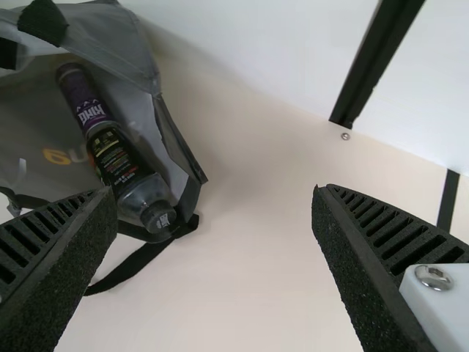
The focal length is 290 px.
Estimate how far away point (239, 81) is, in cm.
51.9
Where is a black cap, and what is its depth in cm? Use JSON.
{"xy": [157, 218], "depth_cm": 34.3}
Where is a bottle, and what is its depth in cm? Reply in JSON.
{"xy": [141, 190], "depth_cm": 35.0}
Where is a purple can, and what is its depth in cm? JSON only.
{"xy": [90, 109], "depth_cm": 42.6}
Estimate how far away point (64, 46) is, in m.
0.248
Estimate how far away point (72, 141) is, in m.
0.452
